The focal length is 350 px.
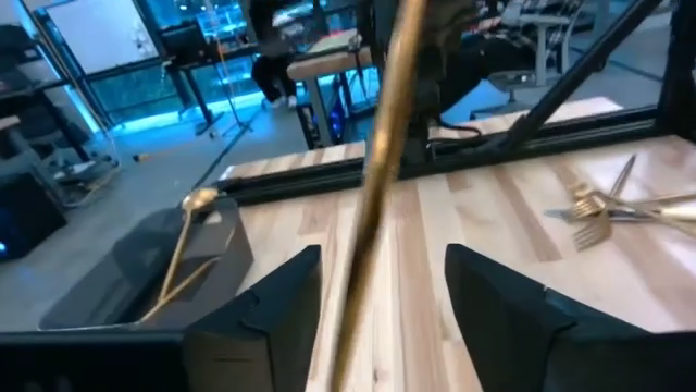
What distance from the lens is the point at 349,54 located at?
1.59 m

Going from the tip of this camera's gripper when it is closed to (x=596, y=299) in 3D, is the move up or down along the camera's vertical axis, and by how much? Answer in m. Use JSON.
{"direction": "down", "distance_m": 0.067}

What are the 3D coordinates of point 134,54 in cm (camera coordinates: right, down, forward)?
(-243.7, -161.9, 391.7)

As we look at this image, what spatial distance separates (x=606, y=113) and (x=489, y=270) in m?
0.58

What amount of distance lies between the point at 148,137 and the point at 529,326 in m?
4.77

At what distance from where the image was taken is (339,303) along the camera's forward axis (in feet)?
1.20

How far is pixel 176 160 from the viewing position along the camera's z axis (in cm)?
340.0

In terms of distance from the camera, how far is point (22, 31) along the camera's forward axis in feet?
10.11

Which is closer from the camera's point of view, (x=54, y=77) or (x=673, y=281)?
(x=673, y=281)

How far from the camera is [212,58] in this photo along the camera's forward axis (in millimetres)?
3667

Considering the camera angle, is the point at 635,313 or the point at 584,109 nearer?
the point at 635,313

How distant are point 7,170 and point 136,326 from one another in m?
3.20

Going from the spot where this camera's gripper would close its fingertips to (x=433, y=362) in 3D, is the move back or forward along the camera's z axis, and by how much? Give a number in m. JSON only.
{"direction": "forward", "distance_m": 0.179}

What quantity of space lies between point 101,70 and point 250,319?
16.528 feet

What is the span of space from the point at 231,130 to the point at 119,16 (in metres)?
1.73

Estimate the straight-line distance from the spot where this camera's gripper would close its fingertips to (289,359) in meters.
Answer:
0.05

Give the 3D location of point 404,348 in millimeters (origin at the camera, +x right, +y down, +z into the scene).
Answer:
(46, 130, 305)

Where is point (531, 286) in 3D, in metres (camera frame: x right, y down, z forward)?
(0.039, 0.019, 0.076)

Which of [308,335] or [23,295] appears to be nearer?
[308,335]

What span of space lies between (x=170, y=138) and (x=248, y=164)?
12.301ft

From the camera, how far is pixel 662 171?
1.372 feet

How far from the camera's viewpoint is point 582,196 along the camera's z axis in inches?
16.31

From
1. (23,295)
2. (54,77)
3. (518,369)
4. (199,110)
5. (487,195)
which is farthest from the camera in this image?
(199,110)

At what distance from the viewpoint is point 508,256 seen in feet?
1.20

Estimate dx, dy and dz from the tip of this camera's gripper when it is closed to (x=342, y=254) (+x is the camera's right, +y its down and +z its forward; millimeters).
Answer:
(-21, 48, 321)

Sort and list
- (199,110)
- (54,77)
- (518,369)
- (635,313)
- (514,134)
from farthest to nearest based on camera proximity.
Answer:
1. (199,110)
2. (54,77)
3. (514,134)
4. (635,313)
5. (518,369)

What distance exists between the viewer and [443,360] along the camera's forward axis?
0.942ft
